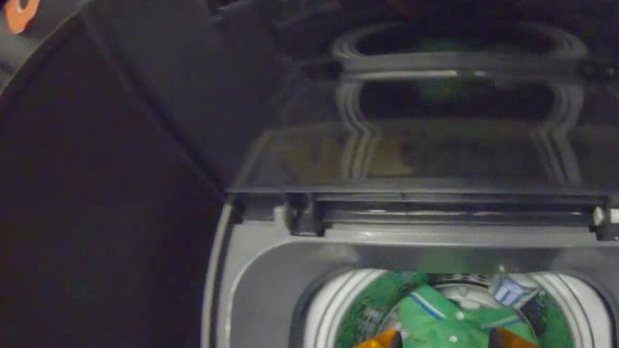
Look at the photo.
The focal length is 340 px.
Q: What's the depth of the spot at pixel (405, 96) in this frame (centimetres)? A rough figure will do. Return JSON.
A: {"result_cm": 13}
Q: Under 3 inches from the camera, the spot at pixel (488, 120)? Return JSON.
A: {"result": false}
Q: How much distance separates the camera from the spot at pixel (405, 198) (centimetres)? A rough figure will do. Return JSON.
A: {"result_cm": 19}
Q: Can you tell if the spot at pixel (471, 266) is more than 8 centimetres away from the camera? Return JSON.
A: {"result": true}
